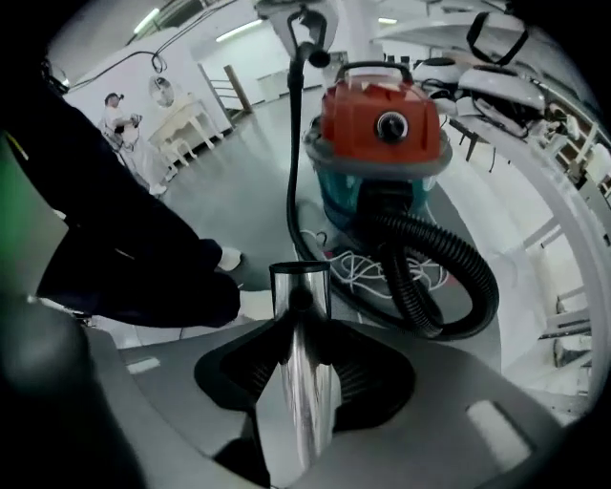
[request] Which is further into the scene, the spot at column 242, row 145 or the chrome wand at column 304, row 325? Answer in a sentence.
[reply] As for the spot at column 242, row 145 and the chrome wand at column 304, row 325, the farther away is the spot at column 242, row 145.
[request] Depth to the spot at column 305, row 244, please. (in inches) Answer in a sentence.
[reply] Along the camera's viewing axis, the spot at column 305, row 244 is 20 inches out.
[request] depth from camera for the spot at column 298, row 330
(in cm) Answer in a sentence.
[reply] The estimated depth of the spot at column 298, row 330 from the camera is 8 centimeters.
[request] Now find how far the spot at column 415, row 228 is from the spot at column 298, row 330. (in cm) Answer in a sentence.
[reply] The straight-line distance between the spot at column 298, row 330 and the spot at column 415, row 228 is 15 centimeters.
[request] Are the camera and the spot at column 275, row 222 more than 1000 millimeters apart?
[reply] no
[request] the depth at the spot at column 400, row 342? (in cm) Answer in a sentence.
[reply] The range from the camera to the spot at column 400, row 342 is 5 centimeters.
